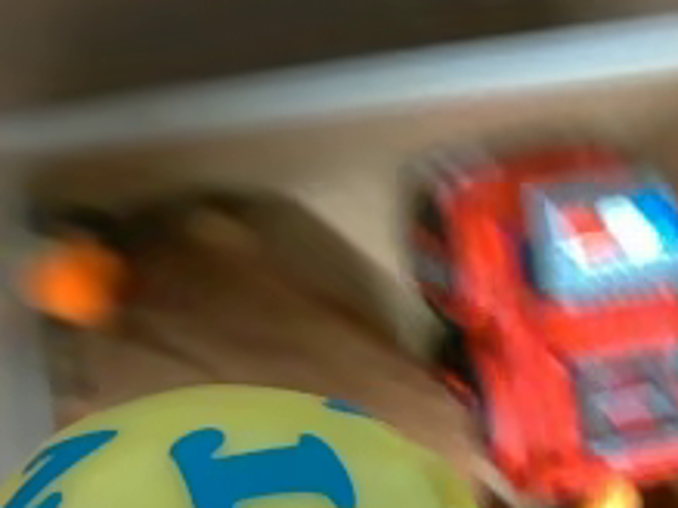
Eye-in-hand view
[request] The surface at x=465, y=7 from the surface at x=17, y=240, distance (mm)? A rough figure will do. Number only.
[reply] 159
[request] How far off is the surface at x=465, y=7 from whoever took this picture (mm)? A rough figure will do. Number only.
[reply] 336
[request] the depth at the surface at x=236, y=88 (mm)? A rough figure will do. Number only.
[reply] 313
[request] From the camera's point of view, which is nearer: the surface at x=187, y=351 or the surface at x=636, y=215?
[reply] surface at x=187, y=351
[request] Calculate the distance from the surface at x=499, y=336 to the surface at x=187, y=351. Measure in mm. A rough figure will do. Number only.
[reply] 86
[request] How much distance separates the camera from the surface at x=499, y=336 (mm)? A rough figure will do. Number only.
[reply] 266
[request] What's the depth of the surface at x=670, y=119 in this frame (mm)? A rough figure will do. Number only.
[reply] 293
